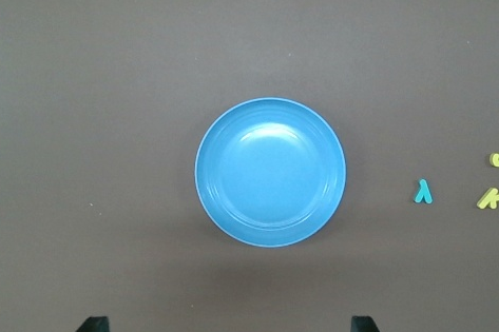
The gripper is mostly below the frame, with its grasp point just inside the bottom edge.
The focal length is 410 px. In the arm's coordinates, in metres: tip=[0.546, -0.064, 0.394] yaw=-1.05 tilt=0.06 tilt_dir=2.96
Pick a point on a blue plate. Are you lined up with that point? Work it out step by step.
Blue plate: pixel (269, 173)
Spot straight below the gripper: (260, 178)
Error right in the image ≈ 0.012 m
Error up in the image ≈ 0.007 m
Image right, in the arm's axes = (cos(yaw), sin(yaw)) = (cos(-1.05), sin(-1.05)) = (0.498, -0.867)
Image up, in the arm's axes = (-sin(yaw), cos(yaw)) = (0.867, 0.498)
Move = error right × image right + error up × image up = 0.012 × (0.498, -0.867) + 0.007 × (0.867, 0.498) = (0.012, -0.007) m
Goal = tip + move = (0.546, -0.064) + (0.012, -0.007) = (0.558, -0.071) m
Length of the move = √(0.012² + (-0.007)²) = 0.014 m
Lined up (within 0.02 m)? 0.014 < 0.02, so yes
